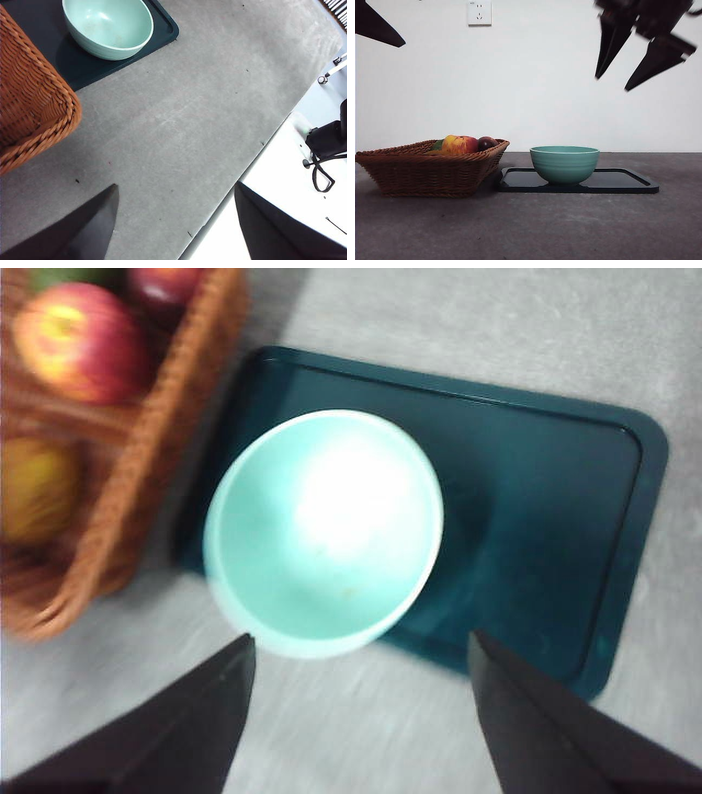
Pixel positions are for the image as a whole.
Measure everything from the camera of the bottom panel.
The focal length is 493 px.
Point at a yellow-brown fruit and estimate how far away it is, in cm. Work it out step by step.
Position in the image: (38, 487)
Edges: (39, 544), (41, 440)
Apparent size = sqrt((41 - 39)^2 + (544 - 440)^2) = 104 px
Real size ≈ 6.7 cm
Distance from the camera = focal length * real size / apparent size = 493 * 6.7 / 104 = 31.8 cm
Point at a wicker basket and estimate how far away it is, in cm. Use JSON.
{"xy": [144, 487], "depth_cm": 30.4}
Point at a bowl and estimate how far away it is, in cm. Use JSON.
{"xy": [324, 532], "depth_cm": 30.4}
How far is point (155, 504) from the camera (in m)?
0.33
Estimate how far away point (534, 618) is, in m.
0.26
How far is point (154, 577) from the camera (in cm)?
33.1
